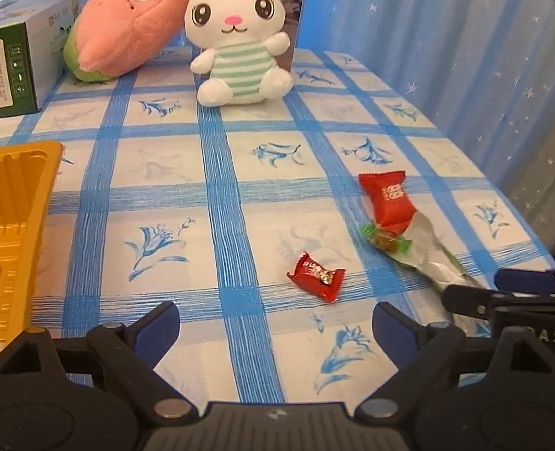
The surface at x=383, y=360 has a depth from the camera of 0.227 m.
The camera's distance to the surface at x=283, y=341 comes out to 0.229 m.
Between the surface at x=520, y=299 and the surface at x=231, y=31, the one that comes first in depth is the surface at x=520, y=299.
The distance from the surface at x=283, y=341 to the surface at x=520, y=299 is 0.152 m.
